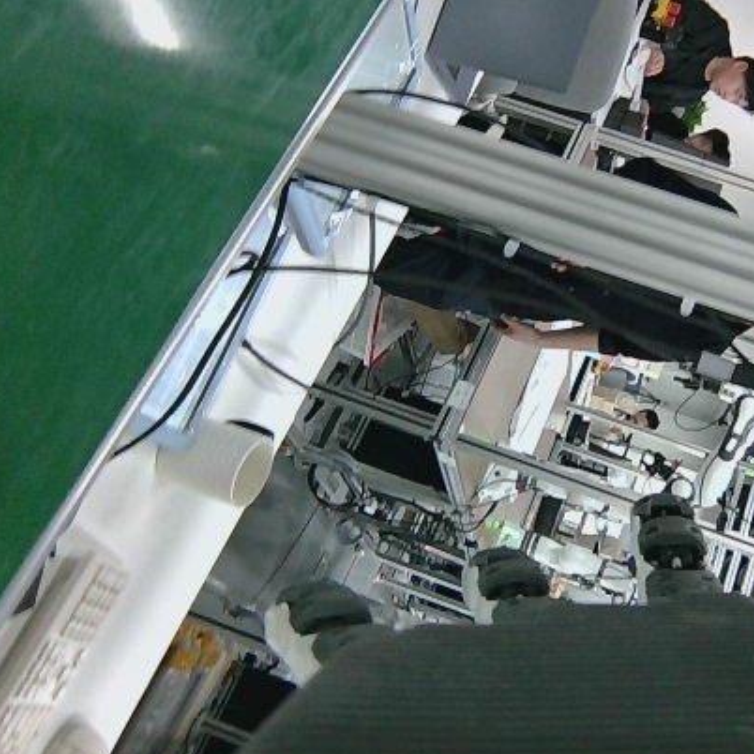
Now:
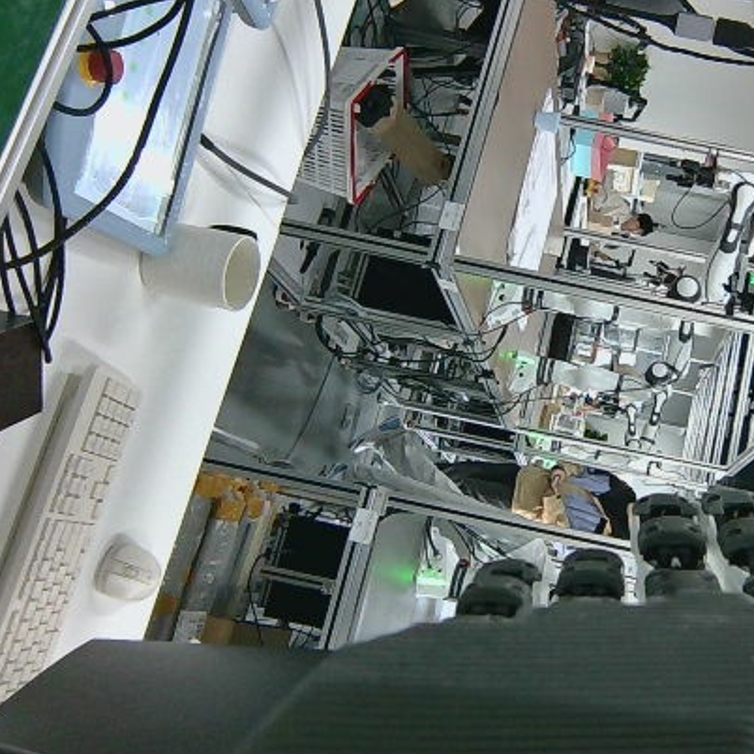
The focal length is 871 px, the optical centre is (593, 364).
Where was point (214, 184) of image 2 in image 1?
[243, 379]
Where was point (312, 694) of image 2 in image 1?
on the gripper
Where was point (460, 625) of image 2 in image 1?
on the gripper
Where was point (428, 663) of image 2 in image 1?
on the gripper
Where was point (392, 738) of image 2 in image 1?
on the gripper
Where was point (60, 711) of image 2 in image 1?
out of view
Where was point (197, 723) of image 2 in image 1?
out of view
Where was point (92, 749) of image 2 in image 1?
out of view
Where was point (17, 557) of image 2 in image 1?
out of view
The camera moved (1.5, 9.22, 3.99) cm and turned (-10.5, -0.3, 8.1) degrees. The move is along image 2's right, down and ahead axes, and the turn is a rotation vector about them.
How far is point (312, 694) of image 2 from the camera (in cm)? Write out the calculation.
Match in image 1: it moves with the camera, so can't triangulate
Depth by eye ≈ 10.5 cm
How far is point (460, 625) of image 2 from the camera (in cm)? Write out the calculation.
Match in image 1: it moves with the camera, so can't triangulate
Depth by eye ≈ 12.3 cm
